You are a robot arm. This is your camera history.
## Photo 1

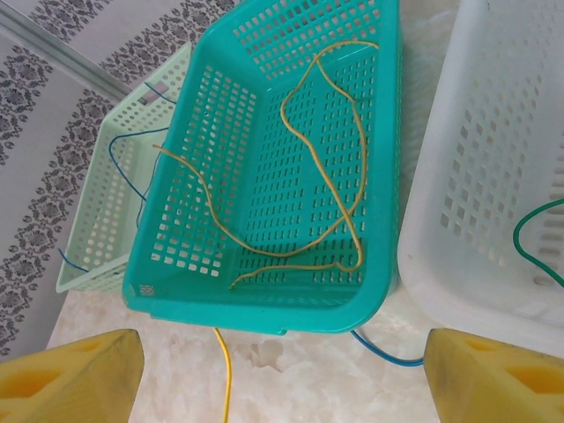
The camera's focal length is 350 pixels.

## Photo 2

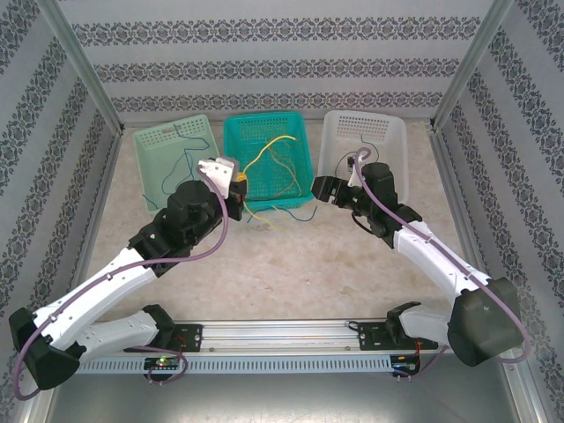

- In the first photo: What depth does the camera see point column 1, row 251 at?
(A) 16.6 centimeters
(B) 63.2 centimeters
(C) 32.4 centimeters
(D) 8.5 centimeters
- (B)
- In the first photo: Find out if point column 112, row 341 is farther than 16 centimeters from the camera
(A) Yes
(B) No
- (B)
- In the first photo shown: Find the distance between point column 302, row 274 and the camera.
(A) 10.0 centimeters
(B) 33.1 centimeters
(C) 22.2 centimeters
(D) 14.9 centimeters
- (B)
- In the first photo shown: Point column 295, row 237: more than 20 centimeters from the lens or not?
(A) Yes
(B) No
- (A)
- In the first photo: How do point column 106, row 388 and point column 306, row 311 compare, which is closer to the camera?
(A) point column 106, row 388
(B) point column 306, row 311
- (A)
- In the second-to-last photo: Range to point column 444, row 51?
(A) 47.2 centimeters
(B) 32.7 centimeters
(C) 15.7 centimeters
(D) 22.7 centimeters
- (B)
